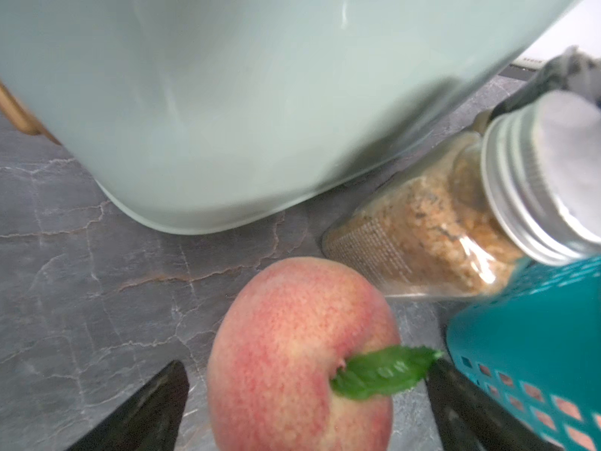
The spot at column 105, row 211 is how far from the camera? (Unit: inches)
around 5.2 inches
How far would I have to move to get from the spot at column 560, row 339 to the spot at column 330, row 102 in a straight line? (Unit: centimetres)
around 12.1 centimetres
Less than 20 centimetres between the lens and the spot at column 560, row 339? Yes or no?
yes
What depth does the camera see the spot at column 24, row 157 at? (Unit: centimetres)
around 12.9 centimetres
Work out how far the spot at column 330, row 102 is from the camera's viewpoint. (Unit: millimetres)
around 71 millimetres
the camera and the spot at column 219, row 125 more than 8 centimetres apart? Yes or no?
no
